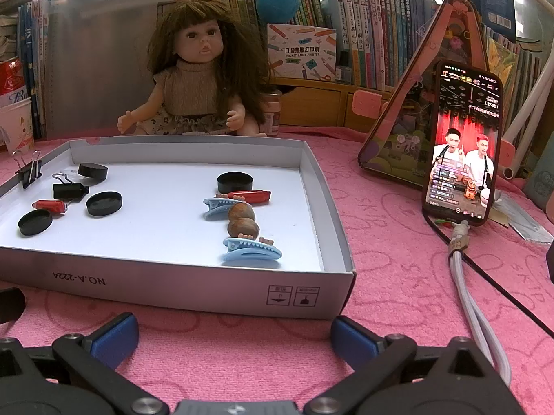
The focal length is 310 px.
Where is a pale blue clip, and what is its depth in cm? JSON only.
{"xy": [239, 248], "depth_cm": 20.0}
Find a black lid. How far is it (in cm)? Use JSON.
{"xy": [103, 203], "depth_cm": 25.2}
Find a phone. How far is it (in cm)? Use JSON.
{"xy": [466, 131], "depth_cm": 23.0}
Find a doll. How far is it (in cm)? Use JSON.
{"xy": [210, 71], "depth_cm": 38.0}
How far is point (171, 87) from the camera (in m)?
0.399
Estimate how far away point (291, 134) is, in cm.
46.9
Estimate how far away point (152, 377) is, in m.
0.134
